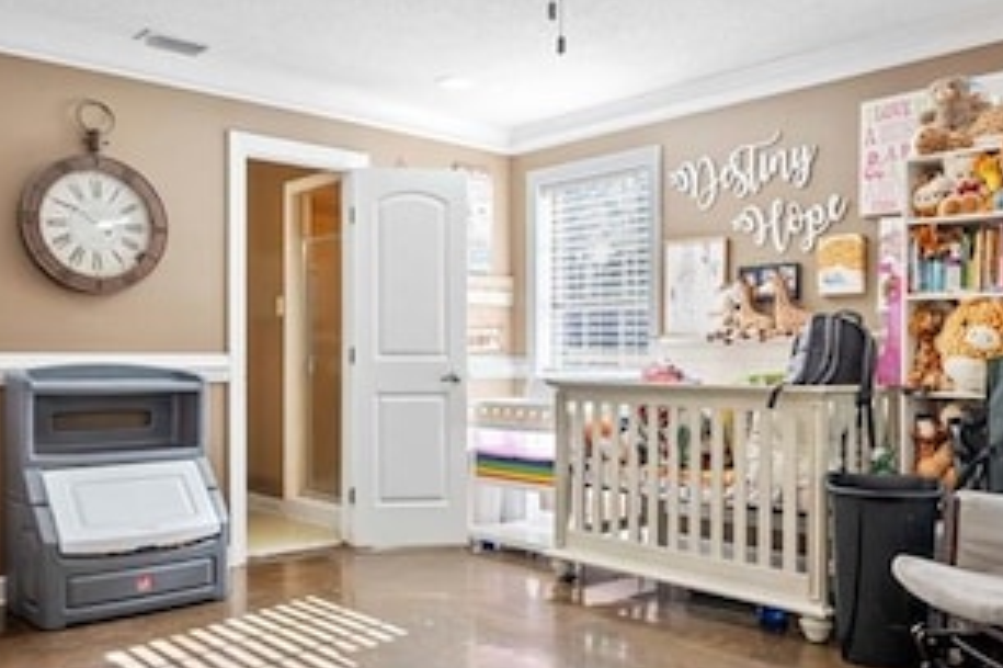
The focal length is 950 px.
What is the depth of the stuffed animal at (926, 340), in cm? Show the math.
Edges: (930, 301), (921, 389)
Real size ≈ 36.6 cm
Size in pixels = √((930 - 921)² + (389 - 301)²) = 88 px
Depth = focal length × real size / size in pixels = 950 × 36.6 / 88 = 395.1 cm
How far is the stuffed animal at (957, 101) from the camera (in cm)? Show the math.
Edges: (921, 105), (987, 105)
Real size ≈ 27.0 cm
Size in pixels = 987 - 921 = 66 px
Depth = focal length × real size / size in pixels = 950 × 27.0 / 66 = 388.6 cm
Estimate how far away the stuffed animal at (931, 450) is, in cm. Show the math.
Edges: (944, 413), (944, 485)
Real size ≈ 28.7 cm
Size in pixels = 485 - 413 = 72 px
Depth = focal length × real size / size in pixels = 950 × 28.7 / 72 = 378.7 cm
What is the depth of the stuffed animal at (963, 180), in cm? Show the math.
Edges: (967, 152), (967, 214)
Real size ≈ 24.4 cm
Size in pixels = 214 - 152 = 62 px
Depth = focal length × real size / size in pixels = 950 × 24.4 / 62 = 373.9 cm
